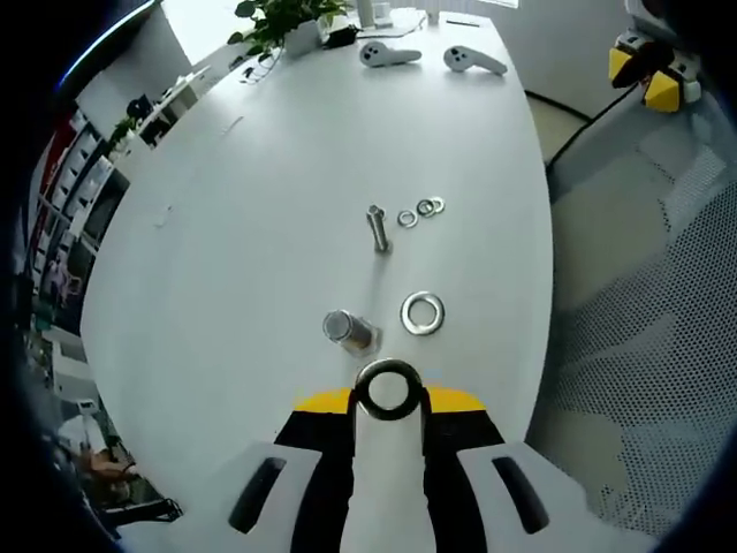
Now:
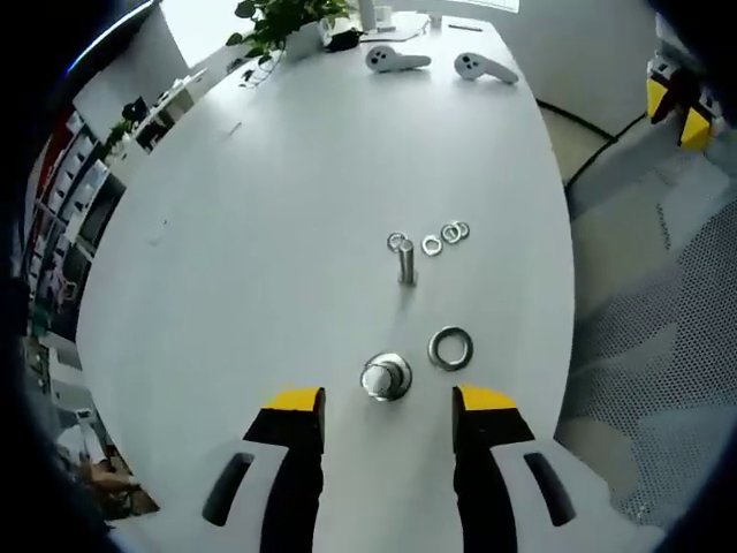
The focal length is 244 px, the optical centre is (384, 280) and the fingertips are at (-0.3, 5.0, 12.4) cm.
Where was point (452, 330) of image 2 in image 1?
[425, 295]
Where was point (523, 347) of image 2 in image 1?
[497, 317]
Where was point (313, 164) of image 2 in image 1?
[306, 151]
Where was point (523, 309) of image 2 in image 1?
[497, 280]
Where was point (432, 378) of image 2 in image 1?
[403, 341]
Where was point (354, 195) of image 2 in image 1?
[340, 176]
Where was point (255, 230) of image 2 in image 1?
[251, 213]
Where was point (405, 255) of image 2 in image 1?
[374, 220]
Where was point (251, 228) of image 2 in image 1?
[248, 211]
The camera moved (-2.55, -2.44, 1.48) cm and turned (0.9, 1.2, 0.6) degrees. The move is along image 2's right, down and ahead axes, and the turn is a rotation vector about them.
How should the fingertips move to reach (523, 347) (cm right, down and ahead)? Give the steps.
In image 1: (497, 317)
Lens distortion: too large to triangulate
Depth by eye ≈ 17.9 cm
Right of the camera ≈ 11.9 cm
Down from the camera ≈ 5.7 cm
Offset = (right, down, depth) − fingertips = (11.9, 5.7, 17.9) − (-0.3, 5.0, 12.4) = (12.2, 0.7, 5.5) cm
Is that point where the fingertips would close? no
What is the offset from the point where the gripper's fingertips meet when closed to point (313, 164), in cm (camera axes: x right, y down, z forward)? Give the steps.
In image 1: (306, 151)
Lens distortion: too large to triangulate
Depth by eye ≈ 27.9 cm
Right of the camera ≈ -9.0 cm
Down from the camera ≈ -14.9 cm
Offset = (right, down, depth) − fingertips = (-9.0, -14.9, 27.9) − (-0.3, 5.0, 12.4) = (-8.7, -19.9, 15.5) cm
Is that point where the fingertips would close? no
